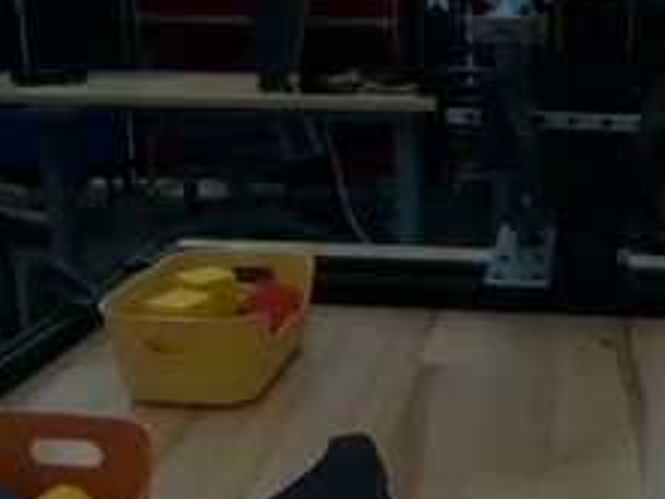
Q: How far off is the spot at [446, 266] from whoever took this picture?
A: Maybe 0.813 metres.
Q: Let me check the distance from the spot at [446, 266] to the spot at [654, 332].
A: That's roughly 0.192 metres.
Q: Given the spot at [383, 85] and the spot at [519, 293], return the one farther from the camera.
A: Probably the spot at [383, 85].
